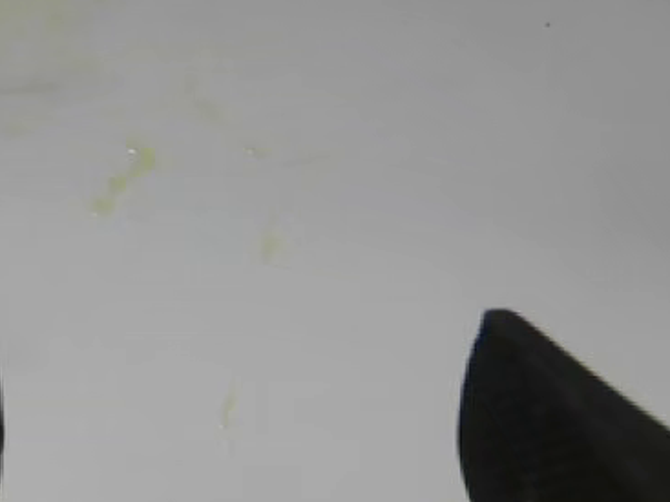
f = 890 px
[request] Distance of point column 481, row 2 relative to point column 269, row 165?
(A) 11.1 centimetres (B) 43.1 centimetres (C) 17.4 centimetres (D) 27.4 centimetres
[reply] C
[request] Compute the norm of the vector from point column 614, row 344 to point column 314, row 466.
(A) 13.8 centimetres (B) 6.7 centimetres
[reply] A
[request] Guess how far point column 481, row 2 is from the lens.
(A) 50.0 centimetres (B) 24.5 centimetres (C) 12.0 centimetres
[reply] A
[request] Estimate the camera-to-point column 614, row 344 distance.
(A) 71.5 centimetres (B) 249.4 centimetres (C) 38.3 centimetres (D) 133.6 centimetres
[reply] C
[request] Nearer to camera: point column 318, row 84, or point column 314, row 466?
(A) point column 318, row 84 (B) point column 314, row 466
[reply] B
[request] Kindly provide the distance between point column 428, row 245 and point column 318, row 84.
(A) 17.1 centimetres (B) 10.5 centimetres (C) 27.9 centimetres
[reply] B
